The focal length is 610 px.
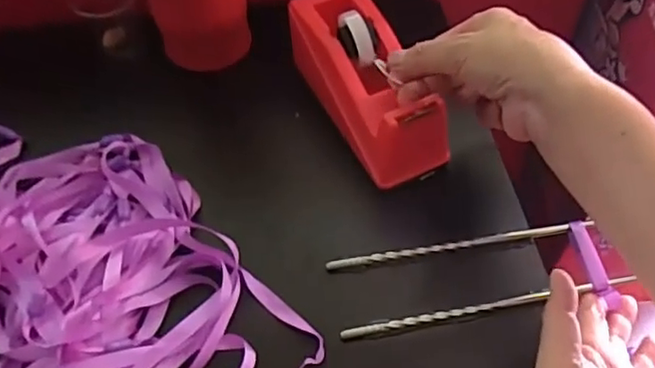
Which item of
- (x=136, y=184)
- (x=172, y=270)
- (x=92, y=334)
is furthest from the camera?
(x=136, y=184)

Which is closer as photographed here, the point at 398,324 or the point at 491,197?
the point at 398,324

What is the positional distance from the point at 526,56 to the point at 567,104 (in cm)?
3.6

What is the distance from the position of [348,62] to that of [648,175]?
0.22 meters

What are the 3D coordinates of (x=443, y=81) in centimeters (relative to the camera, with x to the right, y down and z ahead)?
(8.0, -7.0, 41.9)

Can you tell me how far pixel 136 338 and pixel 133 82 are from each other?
1.004ft

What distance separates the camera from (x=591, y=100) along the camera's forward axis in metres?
0.31

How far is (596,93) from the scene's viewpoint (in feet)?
1.00

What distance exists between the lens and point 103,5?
52.4cm

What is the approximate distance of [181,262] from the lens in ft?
1.34

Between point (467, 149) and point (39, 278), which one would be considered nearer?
point (39, 278)

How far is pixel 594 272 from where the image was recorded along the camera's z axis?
39.4 centimetres

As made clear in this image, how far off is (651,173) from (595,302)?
126 mm

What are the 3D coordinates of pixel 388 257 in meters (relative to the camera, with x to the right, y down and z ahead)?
(0.041, 0.050, 0.408)

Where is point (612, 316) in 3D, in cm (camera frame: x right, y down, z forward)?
(18.9, 8.8, 38.7)

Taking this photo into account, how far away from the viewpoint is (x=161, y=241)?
1.360 feet

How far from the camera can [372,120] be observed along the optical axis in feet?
1.38

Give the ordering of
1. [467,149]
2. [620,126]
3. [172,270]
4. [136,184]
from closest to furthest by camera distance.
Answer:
[620,126] → [172,270] → [136,184] → [467,149]

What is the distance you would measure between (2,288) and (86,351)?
0.08m

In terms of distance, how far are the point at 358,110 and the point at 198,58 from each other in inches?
6.52

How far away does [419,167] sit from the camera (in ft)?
1.42

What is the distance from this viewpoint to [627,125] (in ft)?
0.97

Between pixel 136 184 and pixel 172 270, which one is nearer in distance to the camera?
pixel 172 270
